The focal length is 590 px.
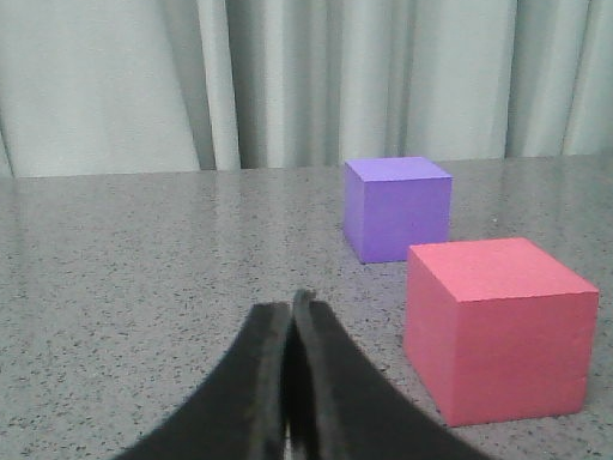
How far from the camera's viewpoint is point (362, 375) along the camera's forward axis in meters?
0.09

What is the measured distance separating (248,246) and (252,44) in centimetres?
27.9

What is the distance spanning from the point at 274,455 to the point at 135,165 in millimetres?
598

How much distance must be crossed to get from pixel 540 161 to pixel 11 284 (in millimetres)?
551

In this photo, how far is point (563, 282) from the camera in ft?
0.81

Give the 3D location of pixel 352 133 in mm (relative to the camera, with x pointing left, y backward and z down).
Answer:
(-52, -661, -109)

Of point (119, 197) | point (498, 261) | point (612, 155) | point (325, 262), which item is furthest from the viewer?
point (612, 155)

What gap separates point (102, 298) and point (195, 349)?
0.09m

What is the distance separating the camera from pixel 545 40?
2.147ft

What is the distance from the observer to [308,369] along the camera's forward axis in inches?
3.68

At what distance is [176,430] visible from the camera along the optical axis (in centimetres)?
7.2

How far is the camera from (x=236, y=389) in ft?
0.27

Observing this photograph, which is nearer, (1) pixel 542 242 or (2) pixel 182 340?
(2) pixel 182 340

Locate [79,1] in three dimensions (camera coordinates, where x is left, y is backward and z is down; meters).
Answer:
(0.225, -0.570, -0.226)

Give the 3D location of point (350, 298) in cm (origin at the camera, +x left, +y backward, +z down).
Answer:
(-2.6, -35.9, 4.2)

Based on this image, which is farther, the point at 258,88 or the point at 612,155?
the point at 612,155

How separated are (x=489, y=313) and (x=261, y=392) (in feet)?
0.57

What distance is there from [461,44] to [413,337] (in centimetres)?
45.3

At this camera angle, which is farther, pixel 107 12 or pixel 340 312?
pixel 107 12

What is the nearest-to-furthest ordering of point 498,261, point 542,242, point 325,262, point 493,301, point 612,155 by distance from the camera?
1. point 493,301
2. point 498,261
3. point 325,262
4. point 542,242
5. point 612,155

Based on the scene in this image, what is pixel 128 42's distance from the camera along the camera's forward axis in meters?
0.59

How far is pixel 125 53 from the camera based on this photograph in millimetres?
591

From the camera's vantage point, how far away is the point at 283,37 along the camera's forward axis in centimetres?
60.4
